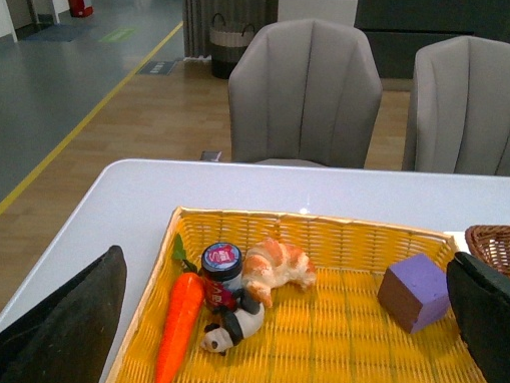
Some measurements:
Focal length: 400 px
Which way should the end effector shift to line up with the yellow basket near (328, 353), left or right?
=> right
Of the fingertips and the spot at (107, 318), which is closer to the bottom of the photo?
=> the spot at (107, 318)
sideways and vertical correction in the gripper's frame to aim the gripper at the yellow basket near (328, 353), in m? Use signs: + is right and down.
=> [0.082, 0.318]
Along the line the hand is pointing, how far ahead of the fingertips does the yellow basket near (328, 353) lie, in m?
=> 0.207
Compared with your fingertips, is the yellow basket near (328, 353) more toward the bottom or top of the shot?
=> bottom
